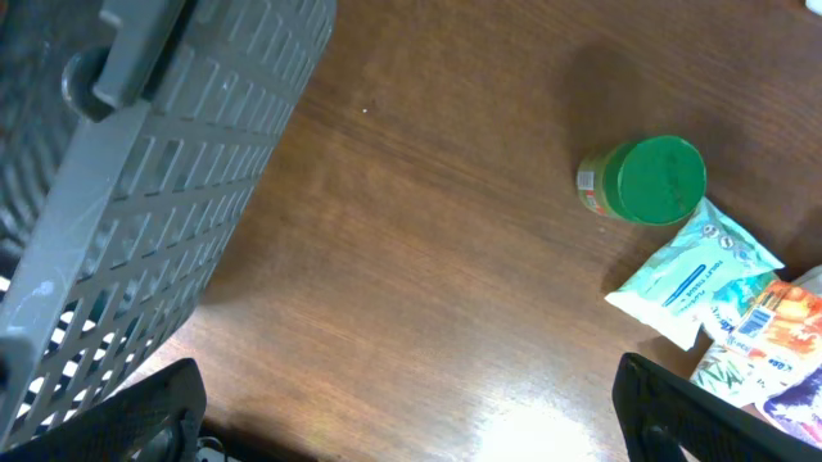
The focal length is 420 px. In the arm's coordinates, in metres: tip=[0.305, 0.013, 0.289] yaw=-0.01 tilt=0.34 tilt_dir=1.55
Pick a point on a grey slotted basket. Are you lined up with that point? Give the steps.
Grey slotted basket: at (163, 164)
Where the gripper would land: (411, 232)
Offset right in the image ≈ -0.105 m
Offset up in the image ≈ 0.052 m
Image right, in the arm's axes = (cos(yaw), sin(yaw)) = (cos(-0.01), sin(-0.01)) = (1.000, -0.010)
Image up, in the arm's axes = (-sin(yaw), cos(yaw)) = (0.010, 1.000)
Move = offset right × image right + offset up × image up = -0.105 × (1.000, -0.010) + 0.052 × (0.010, 1.000) = (-0.104, 0.053) m
Target = tip + move = (0.305, 0.013) + (-0.104, 0.053) = (0.201, 0.066) m
Length of the move = √((-0.104)² + 0.053²) = 0.117 m
Lined up (within 0.02 m)? 0.117 ≥ 0.02, so no
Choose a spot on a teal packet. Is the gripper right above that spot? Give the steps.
Teal packet: at (714, 256)
Where the gripper would land: (411, 232)
Offset right in the image ≈ 0.256 m
Offset up in the image ≈ -0.013 m
Image right, in the arm's axes = (cos(yaw), sin(yaw)) = (cos(-0.01), sin(-0.01)) = (1.000, -0.010)
Image up, in the arm's axes = (-sin(yaw), cos(yaw)) = (0.010, 1.000)
Move = offset right × image right + offset up × image up = 0.256 × (1.000, -0.010) + (-0.013) × (0.010, 1.000) = (0.256, -0.016) m
Target = tip + move = (0.305, 0.013) + (0.256, -0.016) = (0.561, -0.003) m
Length of the move = √(0.256² + (-0.016)²) = 0.256 m
Lined up (within 0.02 m)? 0.256 ≥ 0.02, so no
